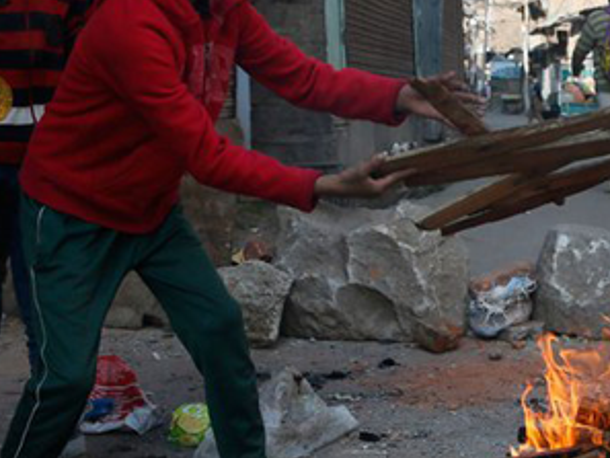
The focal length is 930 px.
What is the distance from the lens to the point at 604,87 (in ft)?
29.6

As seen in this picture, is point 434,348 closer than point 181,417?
No

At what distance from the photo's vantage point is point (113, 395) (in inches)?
156

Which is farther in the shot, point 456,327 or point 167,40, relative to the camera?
point 456,327

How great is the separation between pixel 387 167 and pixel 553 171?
66cm

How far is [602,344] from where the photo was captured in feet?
16.2

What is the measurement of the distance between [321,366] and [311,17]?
5935 mm

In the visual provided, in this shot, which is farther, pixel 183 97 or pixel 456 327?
pixel 456 327

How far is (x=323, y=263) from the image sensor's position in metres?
5.21

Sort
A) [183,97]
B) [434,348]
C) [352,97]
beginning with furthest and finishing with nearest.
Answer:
[434,348]
[352,97]
[183,97]

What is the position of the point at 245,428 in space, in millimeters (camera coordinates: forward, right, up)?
(2807, -165, -583)

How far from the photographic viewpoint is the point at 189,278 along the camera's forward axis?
2791 millimetres

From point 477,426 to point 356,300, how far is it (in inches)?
61.0

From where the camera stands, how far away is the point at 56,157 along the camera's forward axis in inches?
106

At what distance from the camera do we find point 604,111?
2.23 metres

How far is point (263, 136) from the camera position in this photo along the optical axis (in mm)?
10051

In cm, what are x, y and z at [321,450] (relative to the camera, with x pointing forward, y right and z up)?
(350, 7, -82)

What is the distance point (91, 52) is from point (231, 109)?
21.3 feet

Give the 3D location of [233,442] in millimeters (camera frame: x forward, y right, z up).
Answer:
(2809, -200, -624)

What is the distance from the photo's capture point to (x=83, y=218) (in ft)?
8.77

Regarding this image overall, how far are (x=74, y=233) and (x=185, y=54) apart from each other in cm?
57

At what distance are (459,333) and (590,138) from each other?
2.77 metres

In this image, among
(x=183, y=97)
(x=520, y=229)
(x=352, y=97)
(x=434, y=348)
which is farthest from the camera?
(x=520, y=229)
